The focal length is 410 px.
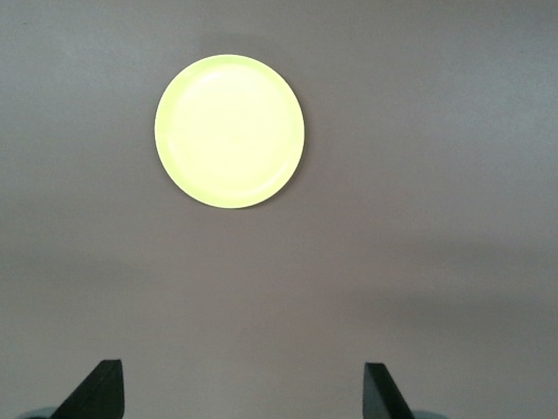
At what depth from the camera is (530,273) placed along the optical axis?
0.54 metres

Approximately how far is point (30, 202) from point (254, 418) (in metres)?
0.44

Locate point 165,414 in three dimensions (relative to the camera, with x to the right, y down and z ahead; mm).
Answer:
(-170, 305, 593)

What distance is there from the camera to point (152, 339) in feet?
1.88

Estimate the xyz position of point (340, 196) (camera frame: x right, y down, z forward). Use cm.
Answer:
(7.8, -1.6, 52.8)

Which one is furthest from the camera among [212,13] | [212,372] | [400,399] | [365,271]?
[212,372]

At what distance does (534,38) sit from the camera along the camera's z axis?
1.595 ft

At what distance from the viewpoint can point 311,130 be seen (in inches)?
20.27

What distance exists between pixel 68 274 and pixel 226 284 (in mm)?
223

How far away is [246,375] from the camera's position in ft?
1.89

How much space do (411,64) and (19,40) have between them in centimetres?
48.6

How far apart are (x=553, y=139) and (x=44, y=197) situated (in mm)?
658

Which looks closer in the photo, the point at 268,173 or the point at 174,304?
the point at 268,173

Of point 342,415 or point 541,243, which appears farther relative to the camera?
point 342,415

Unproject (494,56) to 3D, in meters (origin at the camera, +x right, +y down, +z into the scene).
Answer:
(0.256, -0.182, 0.491)

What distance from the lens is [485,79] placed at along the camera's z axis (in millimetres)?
496

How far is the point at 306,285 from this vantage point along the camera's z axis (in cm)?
55.0

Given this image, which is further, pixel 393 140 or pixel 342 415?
pixel 342 415

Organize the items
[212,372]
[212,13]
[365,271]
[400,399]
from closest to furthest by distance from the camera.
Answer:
1. [400,399]
2. [212,13]
3. [365,271]
4. [212,372]

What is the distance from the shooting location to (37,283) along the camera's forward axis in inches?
22.25

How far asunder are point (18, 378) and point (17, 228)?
232 mm

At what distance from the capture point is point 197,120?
512mm

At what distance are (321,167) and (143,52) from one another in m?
0.26
